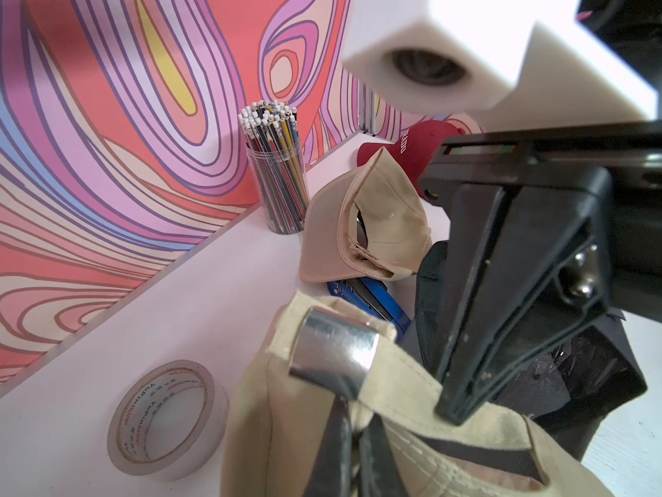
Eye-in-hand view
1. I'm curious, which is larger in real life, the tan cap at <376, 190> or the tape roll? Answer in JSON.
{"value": "tan cap"}
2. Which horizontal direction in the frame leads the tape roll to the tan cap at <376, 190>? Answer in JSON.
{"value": "right"}
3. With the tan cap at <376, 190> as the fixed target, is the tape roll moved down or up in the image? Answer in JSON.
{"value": "up"}
